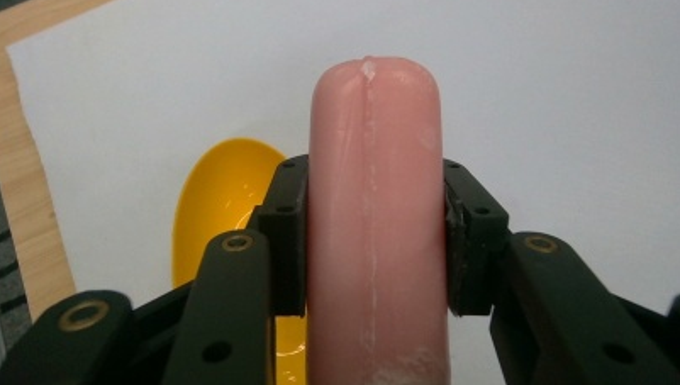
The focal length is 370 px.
depth of the yellow bowl near (217, 202)
(A) 88.0 centimeters
(B) 30.8 centimeters
(C) 52.0 centimeters
(D) 18.2 centimeters
D

depth of the pink sausage near (375, 202)
(A) 1.4 centimeters
(B) 6.7 centimeters
(C) 4.0 centimeters
(D) 2.4 centimeters
B

depth of the spot at pixel (92, 182)
(A) 23.3 centimeters
(B) 13.7 centimeters
A

depth of the spot at pixel (602, 190)
(A) 12.1 centimeters
(B) 21.7 centimeters
B

depth of the spot at pixel (409, 360)
(A) 6.2 centimeters
(B) 3.0 centimeters
(C) 13.0 centimeters
A

depth of the spot at pixel (575, 207)
(A) 40.0 centimeters
(B) 74.6 centimeters
(C) 11.5 centimeters
(D) 21.5 centimeters
D

Can you tell me whether the spot at pixel (331, 9) or the spot at pixel (599, 241) is closer to the camera?
(A) the spot at pixel (331, 9)
(B) the spot at pixel (599, 241)
B

